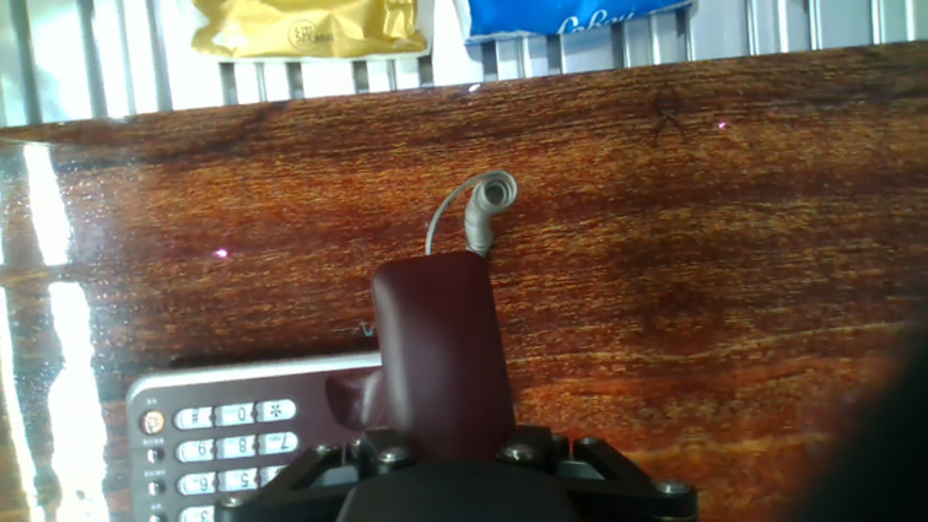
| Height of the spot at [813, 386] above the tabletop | 0.0 cm |
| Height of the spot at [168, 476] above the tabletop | 3.7 cm |
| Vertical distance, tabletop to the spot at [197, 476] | 3.8 cm |
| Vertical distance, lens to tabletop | 40.3 cm |
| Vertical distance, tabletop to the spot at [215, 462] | 3.6 cm |
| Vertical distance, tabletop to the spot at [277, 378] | 2.9 cm |
